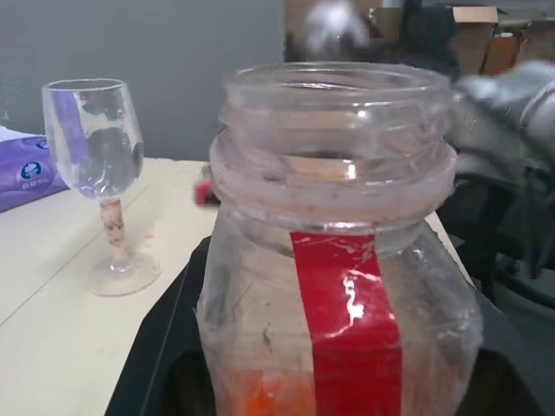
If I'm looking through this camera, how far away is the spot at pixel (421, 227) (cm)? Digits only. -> 7.0
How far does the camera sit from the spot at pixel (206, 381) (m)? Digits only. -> 0.063
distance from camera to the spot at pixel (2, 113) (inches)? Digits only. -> 30.3
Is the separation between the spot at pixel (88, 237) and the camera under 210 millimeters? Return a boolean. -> false
